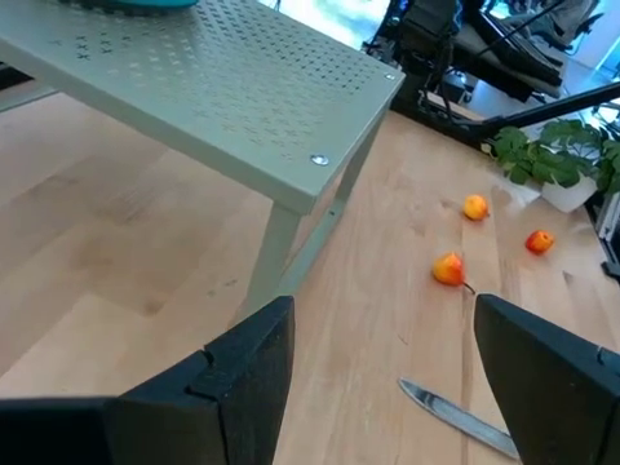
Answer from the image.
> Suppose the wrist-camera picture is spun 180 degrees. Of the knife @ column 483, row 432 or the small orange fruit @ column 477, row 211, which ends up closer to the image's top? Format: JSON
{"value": "the knife"}
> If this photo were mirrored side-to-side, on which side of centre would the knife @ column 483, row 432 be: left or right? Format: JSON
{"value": "left"}
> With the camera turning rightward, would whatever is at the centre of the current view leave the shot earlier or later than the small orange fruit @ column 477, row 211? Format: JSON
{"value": "earlier"}
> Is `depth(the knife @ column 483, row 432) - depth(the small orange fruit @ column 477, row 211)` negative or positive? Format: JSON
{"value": "negative"}
